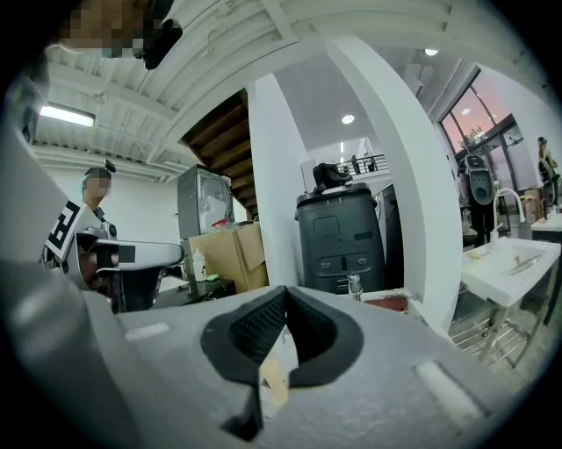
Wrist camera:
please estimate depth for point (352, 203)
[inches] 30.4 inches
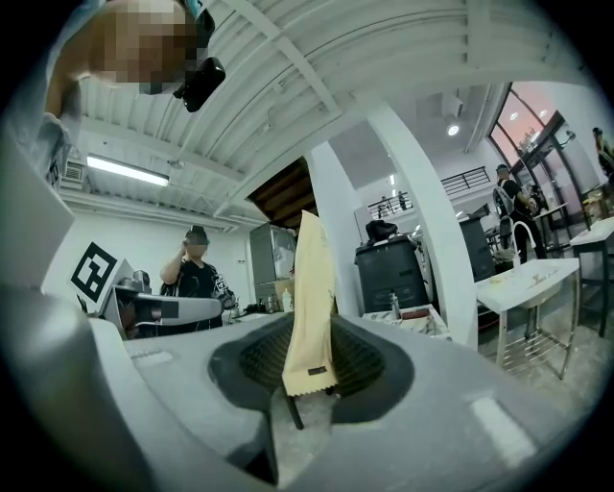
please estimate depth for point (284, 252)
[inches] 81.2 inches
